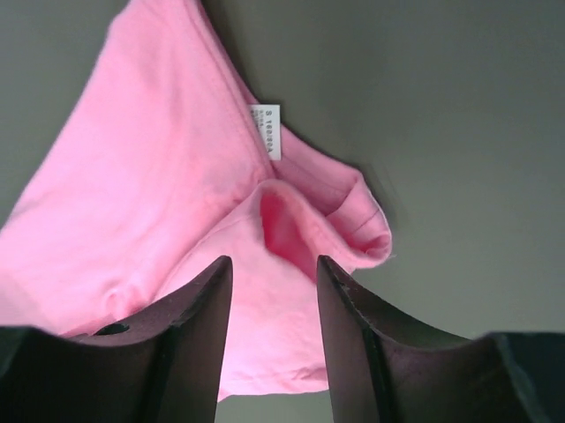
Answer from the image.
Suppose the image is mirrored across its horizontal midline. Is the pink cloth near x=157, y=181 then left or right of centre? Left
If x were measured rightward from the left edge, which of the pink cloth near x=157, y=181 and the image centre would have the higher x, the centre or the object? The centre
